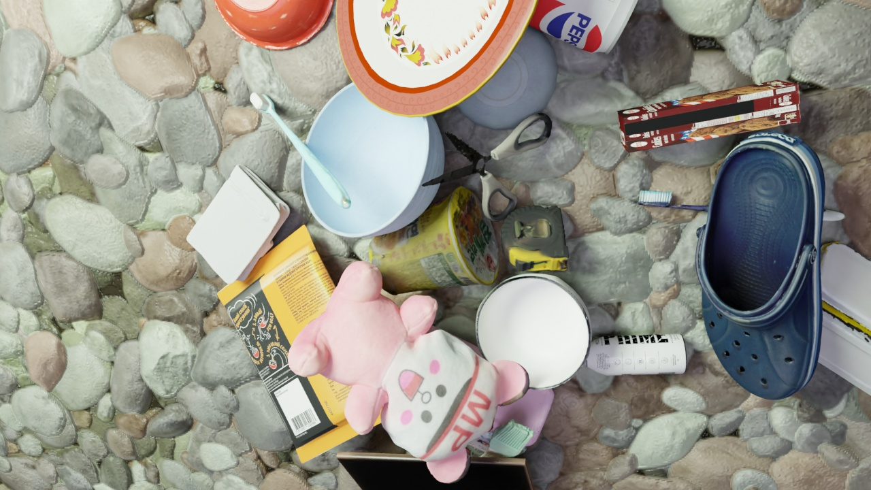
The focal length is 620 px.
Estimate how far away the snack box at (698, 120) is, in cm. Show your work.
Opposite edges: (620, 132), (799, 99)
True size ≈ 16.3 cm
Size in pixels = sqrt((799 - 620)^2 + (132 - 99)^2) = 182 px
Distance from the camera = focal length * true size / size in pixels = 620 * 16.3 / 182 = 55.5 cm
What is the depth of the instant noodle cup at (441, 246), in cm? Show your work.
Opposite edges: (368, 246), (498, 246)
True size ≈ 13.1 cm
Size in pixels = 498 - 368 = 130 px
Distance from the camera = focal length * true size / size in pixels = 620 * 13.1 / 130 = 62.5 cm
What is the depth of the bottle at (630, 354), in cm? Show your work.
Opposite edges: (587, 356), (687, 355)
True size ≈ 10.4 cm
Size in pixels = sqrt((687 - 587)^2 + (356 - 355)^2) = 100 px
Distance from the camera = focal length * true size / size in pixels = 620 * 10.4 / 100 = 64.5 cm
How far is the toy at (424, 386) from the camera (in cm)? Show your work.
Opposite edges: (325, 308), (489, 430)
True size ≈ 19.6 cm
Size in pixels = sqrt((489 - 325)^2 + (430 - 308)^2) = 204 px
Distance from the camera = focal length * true size / size in pixels = 620 * 19.6 / 204 = 59.6 cm
